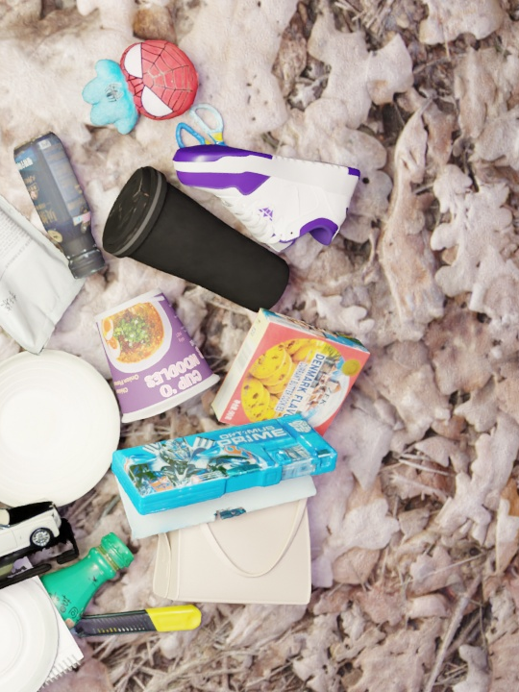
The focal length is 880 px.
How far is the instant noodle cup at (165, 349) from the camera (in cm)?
99.0
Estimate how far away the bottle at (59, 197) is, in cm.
97.4
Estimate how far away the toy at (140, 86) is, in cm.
99.2
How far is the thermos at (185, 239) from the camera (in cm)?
101.2
